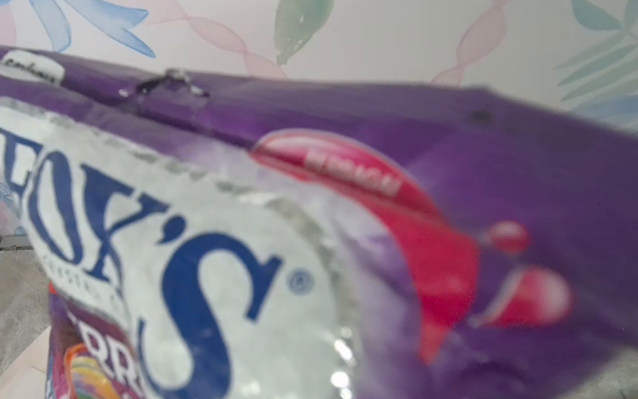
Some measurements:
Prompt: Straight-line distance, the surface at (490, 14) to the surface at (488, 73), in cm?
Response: 5.6 cm

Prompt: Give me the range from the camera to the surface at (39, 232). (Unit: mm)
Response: 87 mm

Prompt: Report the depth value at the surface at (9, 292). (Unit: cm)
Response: 62.9 cm

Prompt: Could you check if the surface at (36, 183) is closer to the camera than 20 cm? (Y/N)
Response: Y

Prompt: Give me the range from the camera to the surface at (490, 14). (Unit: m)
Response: 0.422 m

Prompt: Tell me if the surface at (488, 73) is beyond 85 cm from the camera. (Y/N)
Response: N

